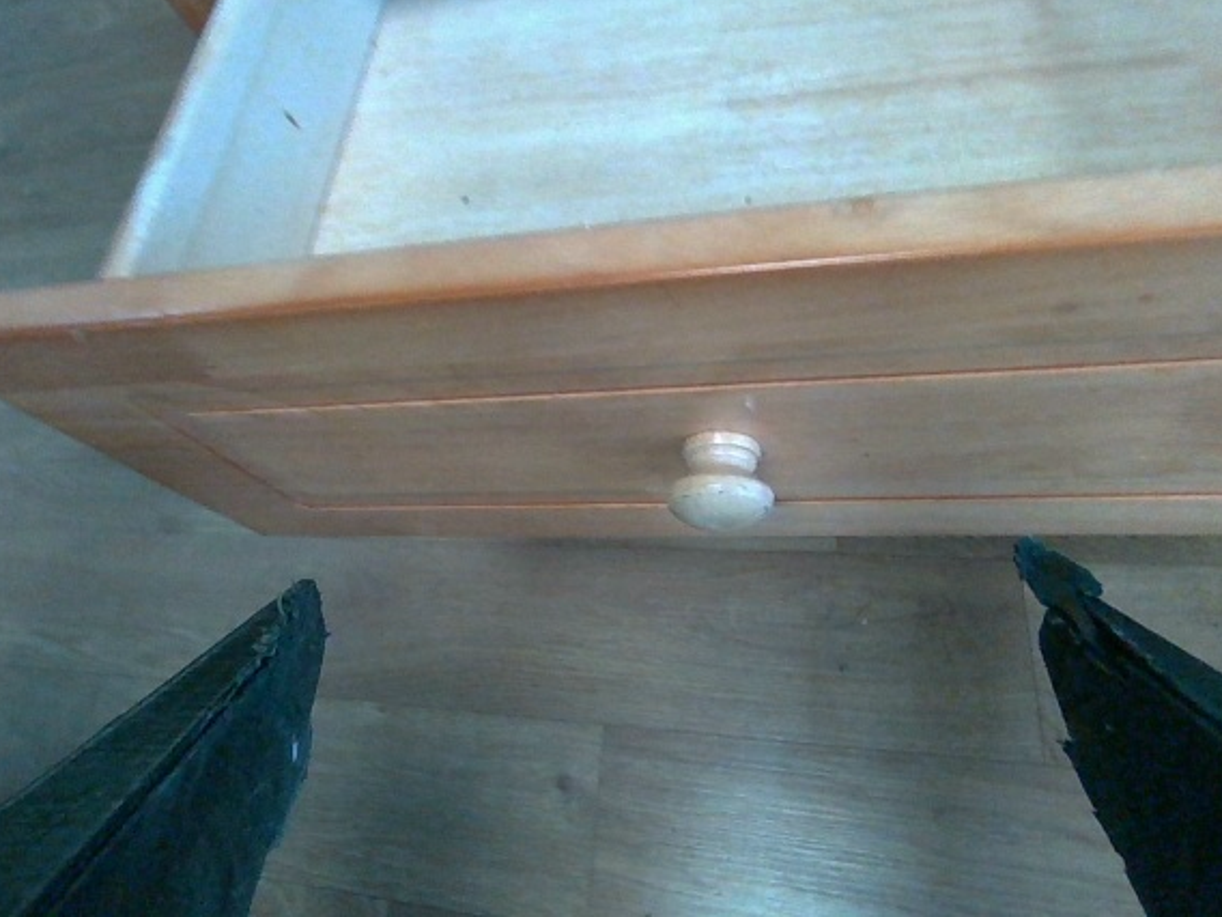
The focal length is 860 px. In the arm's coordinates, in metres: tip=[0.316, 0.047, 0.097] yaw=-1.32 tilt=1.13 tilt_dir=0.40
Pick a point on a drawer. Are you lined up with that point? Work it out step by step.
Drawer: pixel (538, 179)
Where the gripper would land if lowered straight down: (863, 889)
Offset right in the image ≈ -0.065 m
Offset up in the image ≈ 0.209 m
Image right, in the arm's axes = (cos(yaw), sin(yaw)) = (cos(-1.32), sin(-1.32)) = (0.248, -0.969)
Image up, in the arm's axes = (-sin(yaw), cos(yaw)) = (0.969, 0.248)
Move = offset right × image right + offset up × image up = -0.065 × (0.248, -0.969) + 0.209 × (0.969, 0.248) = (0.186, 0.115) m
Target = tip + move = (0.316, 0.047) + (0.186, 0.115) = (0.502, 0.162) m
Length of the move = √(0.186² + 0.115²) = 0.219 m
Lined up (within 0.02 m)? 0.219 ≥ 0.02, so no
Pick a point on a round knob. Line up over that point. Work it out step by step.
Round knob: pixel (719, 496)
Where the gripper would land if lowered straight down: (863, 889)
Offset right in the image ≈ -0.003 m
Offset up in the image ≈ 0.052 m
Image right, in the arm's axes = (cos(yaw), sin(yaw)) = (cos(-1.32), sin(-1.32)) = (0.248, -0.969)
Image up, in the arm's axes = (-sin(yaw), cos(yaw)) = (0.969, 0.248)
Move = offset right × image right + offset up × image up = -0.003 × (0.248, -0.969) + 0.052 × (0.969, 0.248) = (0.050, 0.016) m
Target = tip + move = (0.316, 0.047) + (0.050, 0.016) = (0.366, 0.063) m
Length of the move = √(0.050² + 0.016²) = 0.052 m
Lined up to begin with (within 0.02 m)? 0.052 ≥ 0.02, so no
